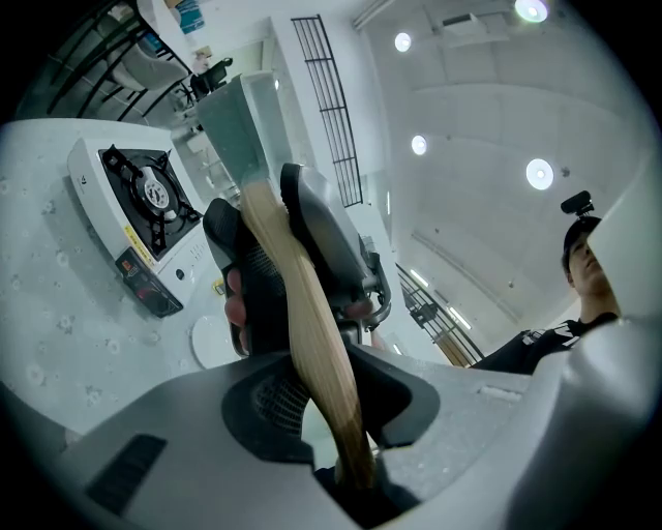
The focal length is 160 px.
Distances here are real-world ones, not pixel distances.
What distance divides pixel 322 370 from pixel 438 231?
5617 millimetres

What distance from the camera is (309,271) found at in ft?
0.291

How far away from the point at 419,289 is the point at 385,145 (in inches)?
179.18

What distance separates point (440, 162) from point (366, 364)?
16.493 feet

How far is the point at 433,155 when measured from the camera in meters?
3.158

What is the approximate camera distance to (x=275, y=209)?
9.3 cm

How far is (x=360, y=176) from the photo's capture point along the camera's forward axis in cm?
436.3

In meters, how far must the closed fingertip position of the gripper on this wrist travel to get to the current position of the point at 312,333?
0.040

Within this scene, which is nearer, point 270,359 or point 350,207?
point 270,359

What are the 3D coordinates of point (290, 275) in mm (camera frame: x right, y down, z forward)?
(-23, 5, 87)

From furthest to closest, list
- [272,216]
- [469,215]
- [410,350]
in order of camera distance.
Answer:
1. [469,215]
2. [410,350]
3. [272,216]

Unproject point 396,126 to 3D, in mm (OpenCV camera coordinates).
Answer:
(1858, -3965, 3341)

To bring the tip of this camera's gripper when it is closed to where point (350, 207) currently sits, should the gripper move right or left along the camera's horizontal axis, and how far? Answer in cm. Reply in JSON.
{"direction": "right", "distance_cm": 59.1}

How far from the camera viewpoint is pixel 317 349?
0.252 feet

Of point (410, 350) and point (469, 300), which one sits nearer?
point (410, 350)

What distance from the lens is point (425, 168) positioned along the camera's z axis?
355.2 cm

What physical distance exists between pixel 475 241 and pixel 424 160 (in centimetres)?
264.6

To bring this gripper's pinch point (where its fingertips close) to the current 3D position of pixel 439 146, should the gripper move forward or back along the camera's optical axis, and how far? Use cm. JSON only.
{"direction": "forward", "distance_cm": 279.1}

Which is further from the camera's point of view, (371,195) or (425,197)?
(371,195)

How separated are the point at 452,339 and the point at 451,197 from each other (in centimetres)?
367.6

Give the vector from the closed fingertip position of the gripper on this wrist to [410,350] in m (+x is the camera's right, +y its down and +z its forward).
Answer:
(1.545, 1.581, 2.553)

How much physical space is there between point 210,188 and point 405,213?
551.7cm

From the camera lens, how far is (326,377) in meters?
0.073

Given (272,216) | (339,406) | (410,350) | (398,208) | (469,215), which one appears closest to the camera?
(339,406)

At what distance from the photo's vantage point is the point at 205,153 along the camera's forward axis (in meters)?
2.005

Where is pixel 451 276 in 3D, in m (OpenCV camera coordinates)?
(3.973, 0.324, 4.406)

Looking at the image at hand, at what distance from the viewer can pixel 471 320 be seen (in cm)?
393.4
